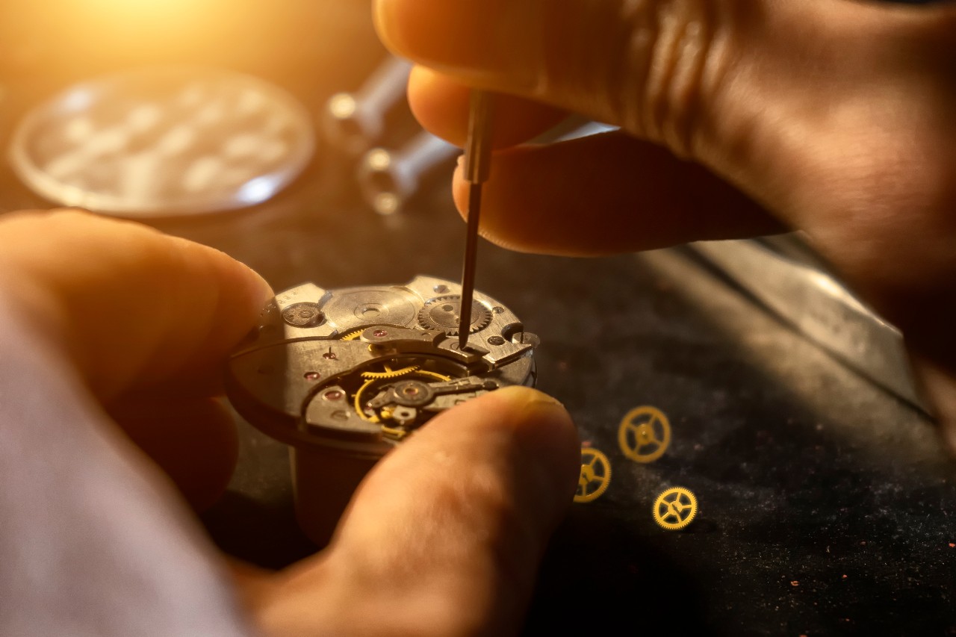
How far into the scene is the screwdriver at column 475, row 186, counting from the camera (cm)? Just the number. -> 14.9
